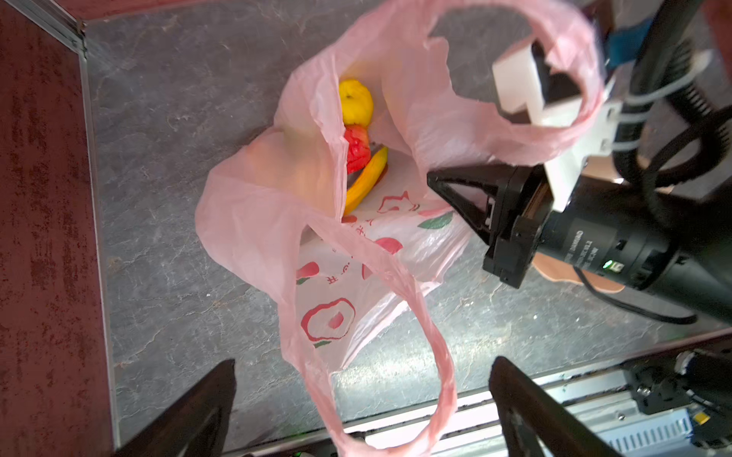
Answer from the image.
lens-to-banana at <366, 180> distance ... 39 cm
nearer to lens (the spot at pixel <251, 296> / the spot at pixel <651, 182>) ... the spot at pixel <651, 182>
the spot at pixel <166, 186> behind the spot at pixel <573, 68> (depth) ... 32 cm
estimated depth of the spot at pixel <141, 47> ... 46 cm
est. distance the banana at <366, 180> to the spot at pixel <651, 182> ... 29 cm
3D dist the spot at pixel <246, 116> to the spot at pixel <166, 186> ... 17 cm
